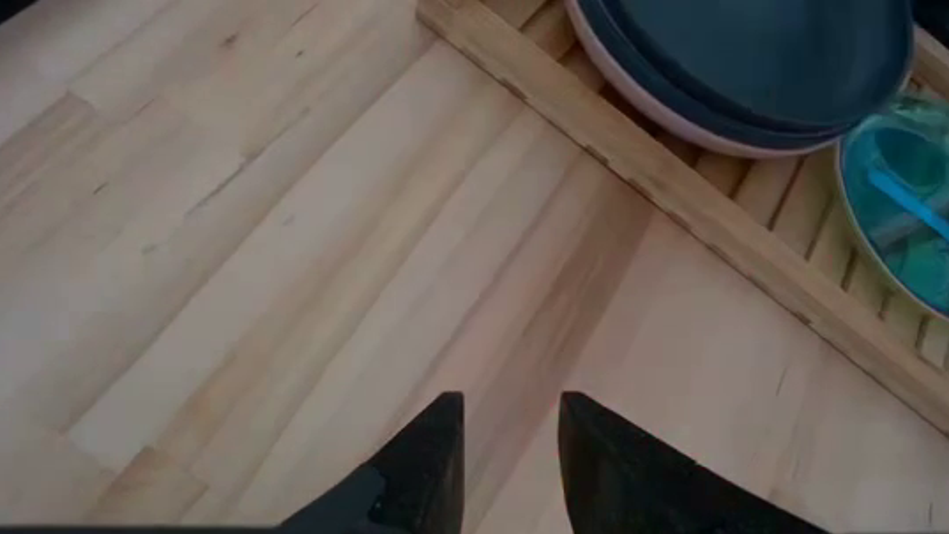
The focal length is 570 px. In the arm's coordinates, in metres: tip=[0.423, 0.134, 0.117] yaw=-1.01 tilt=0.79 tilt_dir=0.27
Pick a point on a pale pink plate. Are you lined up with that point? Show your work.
Pale pink plate: pixel (642, 108)
Spot straight below the gripper: (409, 496)
Offset right in the image ≈ 0.105 m
Offset up in the image ≈ 0.187 m
Image right, in the arm's axes = (cos(yaw), sin(yaw)) = (cos(-1.01), sin(-1.01)) = (0.532, -0.847)
Image up, in the arm's axes = (-sin(yaw), cos(yaw)) = (0.847, 0.532)
Move = offset right * image right + offset up * image up = 0.105 * (0.532, -0.847) + 0.187 * (0.847, 0.532) = (0.214, 0.011) m
Goal = tip + move = (0.423, 0.134) + (0.214, 0.011) = (0.637, 0.145) m
Length of the move = sqrt(0.214^2 + 0.011^2) = 0.214 m
Lined up (within 0.02 m)? 0.214 >= 0.02, so no
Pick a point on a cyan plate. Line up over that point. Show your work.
Cyan plate: pixel (937, 209)
Spot straight below the gripper: (409, 496)
Offset right in the image ≈ 0.316 m
Offset up in the image ≈ 0.175 m
Image right, in the arm's axes = (cos(yaw), sin(yaw)) = (cos(-1.01), sin(-1.01)) = (0.532, -0.847)
Image up, in the arm's axes = (-sin(yaw), cos(yaw)) = (0.847, 0.532)
Move = offset right * image right + offset up * image up = 0.316 * (0.532, -0.847) + 0.175 * (0.847, 0.532) = (0.316, -0.175) m
Goal = tip + move = (0.423, 0.134) + (0.316, -0.175) = (0.739, -0.041) m
Length of the move = sqrt(0.316^2 + (-0.175)^2) = 0.361 m
Lined up already (within 0.02 m)? 0.361 >= 0.02, so no
